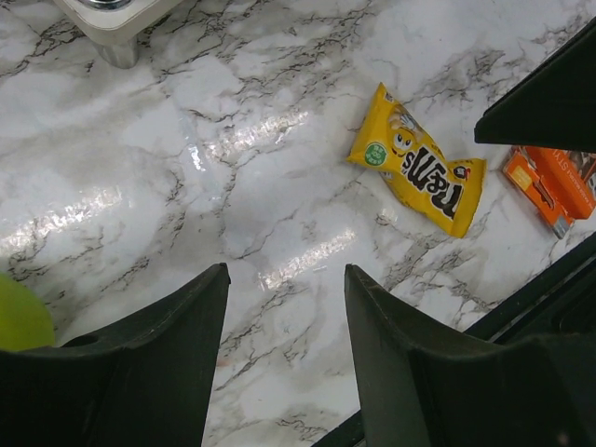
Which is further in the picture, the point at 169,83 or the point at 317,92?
the point at 317,92

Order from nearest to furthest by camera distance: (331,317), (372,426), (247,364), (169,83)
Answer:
(372,426)
(169,83)
(247,364)
(331,317)

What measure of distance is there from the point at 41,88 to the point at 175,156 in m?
0.078

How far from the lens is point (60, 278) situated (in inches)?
7.99

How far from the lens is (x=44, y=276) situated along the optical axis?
7.88 inches

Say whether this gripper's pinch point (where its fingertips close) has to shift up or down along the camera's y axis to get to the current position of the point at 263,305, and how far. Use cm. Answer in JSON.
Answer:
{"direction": "down", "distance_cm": 3.4}

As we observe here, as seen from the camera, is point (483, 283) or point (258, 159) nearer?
point (258, 159)

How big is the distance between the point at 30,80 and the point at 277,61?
146 millimetres

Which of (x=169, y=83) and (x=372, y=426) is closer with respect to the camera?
(x=372, y=426)

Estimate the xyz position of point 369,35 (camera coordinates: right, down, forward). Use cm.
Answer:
(5.3, -14.7, 27.7)

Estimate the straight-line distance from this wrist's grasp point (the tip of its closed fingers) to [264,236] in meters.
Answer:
0.101

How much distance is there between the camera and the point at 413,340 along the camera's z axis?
2.90 inches

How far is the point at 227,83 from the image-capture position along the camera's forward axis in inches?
9.34

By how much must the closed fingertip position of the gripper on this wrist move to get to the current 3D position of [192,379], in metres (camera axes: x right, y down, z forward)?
(-0.024, 0.023, -0.048)

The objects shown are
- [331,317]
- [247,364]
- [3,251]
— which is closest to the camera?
[3,251]

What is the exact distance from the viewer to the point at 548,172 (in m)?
0.326

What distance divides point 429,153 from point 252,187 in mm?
131

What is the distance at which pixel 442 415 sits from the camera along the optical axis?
5.6 cm

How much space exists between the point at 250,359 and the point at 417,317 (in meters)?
0.179

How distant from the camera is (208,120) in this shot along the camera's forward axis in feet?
0.764

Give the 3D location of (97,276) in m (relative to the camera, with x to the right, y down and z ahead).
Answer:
(-0.118, 0.028, 0.210)

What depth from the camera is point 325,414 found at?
26.7 cm

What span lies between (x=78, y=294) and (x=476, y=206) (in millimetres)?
285

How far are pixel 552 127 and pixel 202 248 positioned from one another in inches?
8.25

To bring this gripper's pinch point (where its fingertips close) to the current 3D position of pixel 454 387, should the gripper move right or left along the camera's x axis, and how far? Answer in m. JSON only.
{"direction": "right", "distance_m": 0.027}

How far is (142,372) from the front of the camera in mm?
70

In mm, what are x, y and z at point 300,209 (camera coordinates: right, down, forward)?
(0, -13, 257)
